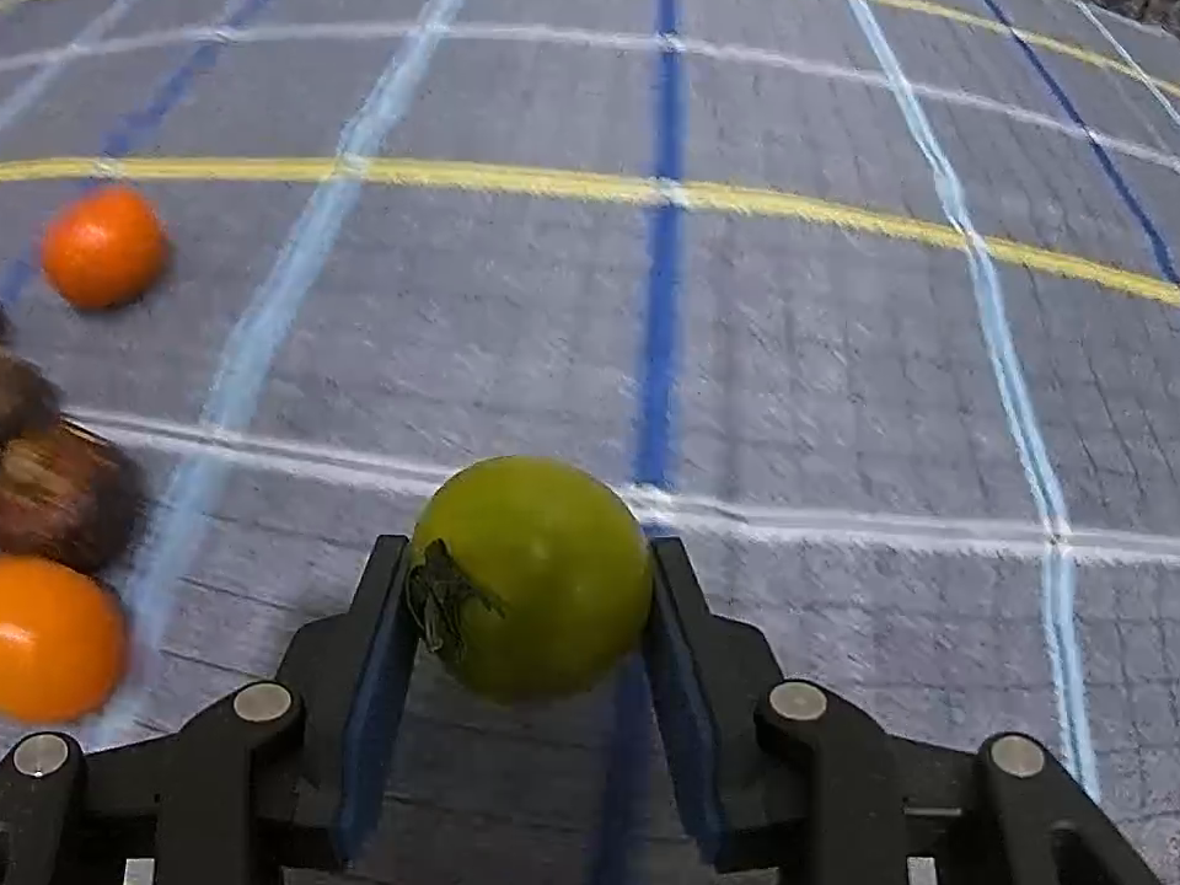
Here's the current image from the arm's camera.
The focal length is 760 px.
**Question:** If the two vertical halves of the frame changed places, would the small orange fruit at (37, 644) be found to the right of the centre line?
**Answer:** yes

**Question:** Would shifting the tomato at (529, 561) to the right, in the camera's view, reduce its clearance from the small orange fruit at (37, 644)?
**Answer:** no

